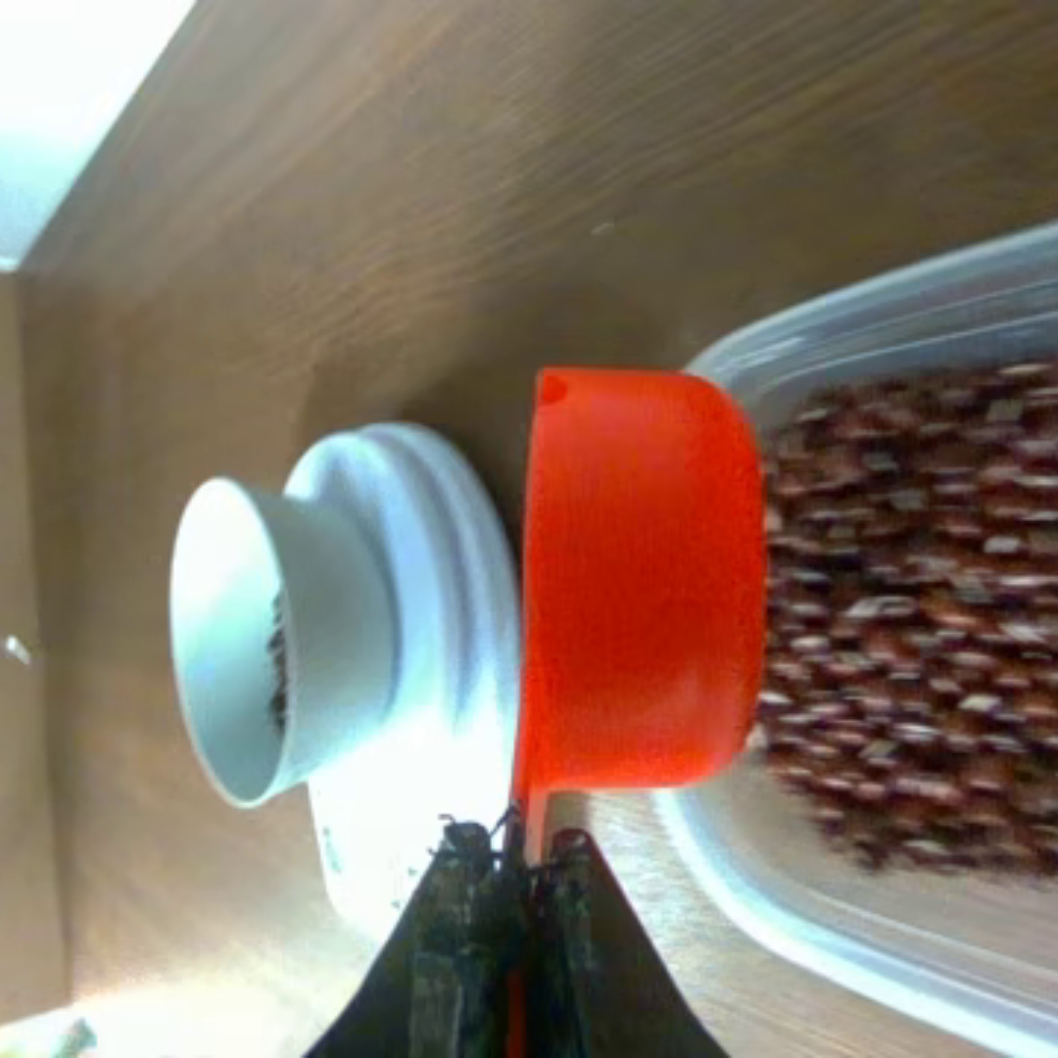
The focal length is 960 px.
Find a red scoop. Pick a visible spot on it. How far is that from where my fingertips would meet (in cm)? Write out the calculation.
Where the fingertips would meet: pixel (533, 878), depth ≈ 9.5 cm
Red scoop: pixel (630, 589), depth ≈ 11.5 cm
Forward = object depth − fingertip depth = 11.5 − 9.5 = 2.0 cm
Right of the fingertips ≈ 1.2 cm
Down from the fingertips ≈ -2.7 cm
Straight-line distance = √(forward² + right² + down²) = √(2.0² + 1.2² + (-2.7)²) = 3.6 cm
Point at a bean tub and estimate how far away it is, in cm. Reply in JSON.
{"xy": [1015, 265], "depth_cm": 13.5}
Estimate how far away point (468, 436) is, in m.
0.374
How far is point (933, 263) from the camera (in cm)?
14.5
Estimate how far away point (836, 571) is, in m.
0.182
